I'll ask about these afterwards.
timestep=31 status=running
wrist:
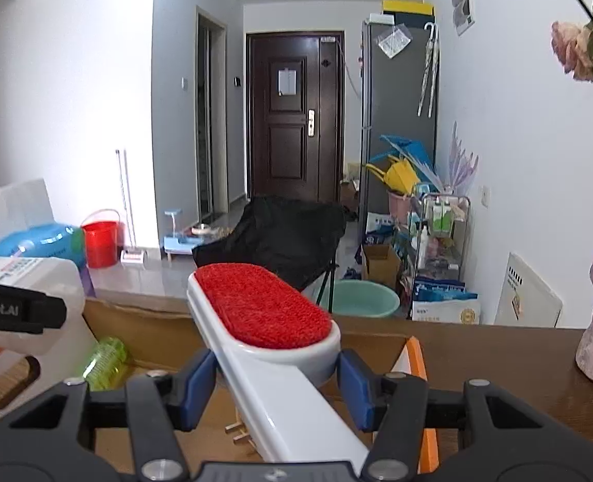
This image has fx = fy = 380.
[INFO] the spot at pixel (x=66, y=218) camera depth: 2.78 m
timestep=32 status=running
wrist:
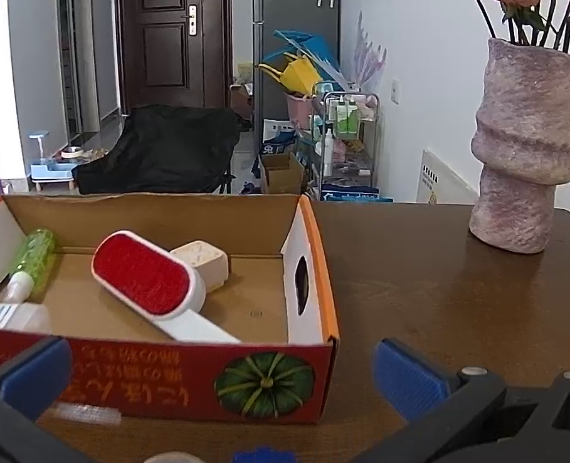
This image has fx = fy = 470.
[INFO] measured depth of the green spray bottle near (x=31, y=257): 0.40 m
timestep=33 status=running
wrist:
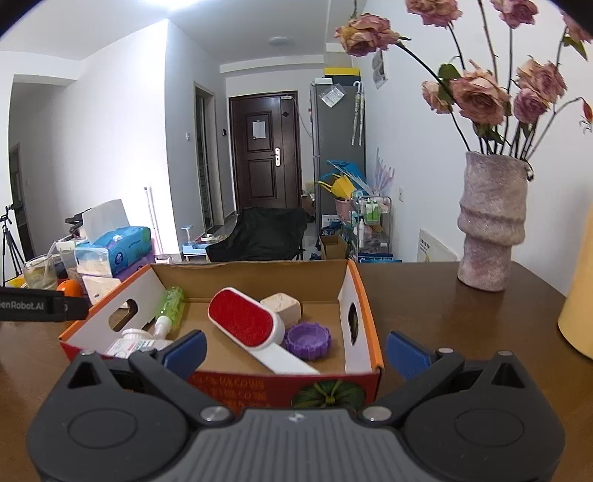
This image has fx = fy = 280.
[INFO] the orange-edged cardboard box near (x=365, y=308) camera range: 0.27 m
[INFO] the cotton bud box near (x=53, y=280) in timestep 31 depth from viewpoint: 0.20 m
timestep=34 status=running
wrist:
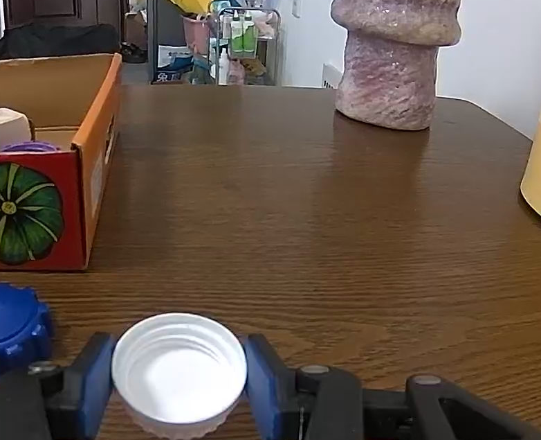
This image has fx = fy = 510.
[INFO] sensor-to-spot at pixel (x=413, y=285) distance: 0.28 m
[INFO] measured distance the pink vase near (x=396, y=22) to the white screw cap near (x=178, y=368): 0.42 m
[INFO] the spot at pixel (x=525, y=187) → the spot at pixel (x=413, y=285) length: 0.19 m
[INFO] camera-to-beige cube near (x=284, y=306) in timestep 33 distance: 0.35 m
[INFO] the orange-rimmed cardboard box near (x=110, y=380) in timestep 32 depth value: 0.26 m
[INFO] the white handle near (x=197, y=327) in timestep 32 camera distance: 0.33 m
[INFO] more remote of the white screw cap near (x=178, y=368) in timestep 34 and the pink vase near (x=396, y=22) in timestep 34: The pink vase
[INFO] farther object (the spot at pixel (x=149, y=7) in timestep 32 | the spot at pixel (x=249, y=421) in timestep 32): The spot at pixel (x=149, y=7) in timestep 32
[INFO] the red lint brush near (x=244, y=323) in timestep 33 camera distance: 0.31 m
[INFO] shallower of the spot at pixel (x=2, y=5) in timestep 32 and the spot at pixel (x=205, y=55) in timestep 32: The spot at pixel (x=2, y=5) in timestep 32
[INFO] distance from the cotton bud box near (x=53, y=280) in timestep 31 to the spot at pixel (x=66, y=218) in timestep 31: 3.13 m
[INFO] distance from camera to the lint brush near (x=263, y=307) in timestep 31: 0.15 m
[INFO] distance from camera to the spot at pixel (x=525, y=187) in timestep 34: 0.40 m
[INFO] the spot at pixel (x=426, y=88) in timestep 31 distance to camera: 2.57 m
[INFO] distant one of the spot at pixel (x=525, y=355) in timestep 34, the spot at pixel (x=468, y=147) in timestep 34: The spot at pixel (x=468, y=147) in timestep 34
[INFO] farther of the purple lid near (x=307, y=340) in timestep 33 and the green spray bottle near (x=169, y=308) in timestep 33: The green spray bottle
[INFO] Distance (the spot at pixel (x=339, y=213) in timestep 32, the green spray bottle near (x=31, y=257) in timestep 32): 0.37 m
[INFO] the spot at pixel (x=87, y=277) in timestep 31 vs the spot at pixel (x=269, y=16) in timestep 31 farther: The spot at pixel (x=269, y=16) in timestep 31
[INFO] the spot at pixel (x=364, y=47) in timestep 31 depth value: 2.58 m
